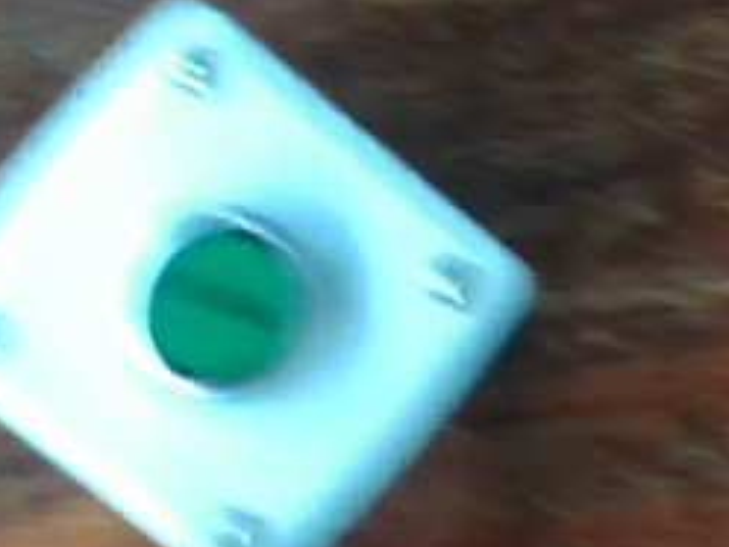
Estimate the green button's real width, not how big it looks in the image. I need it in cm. 2.1 cm
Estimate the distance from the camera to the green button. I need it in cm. 19.4 cm
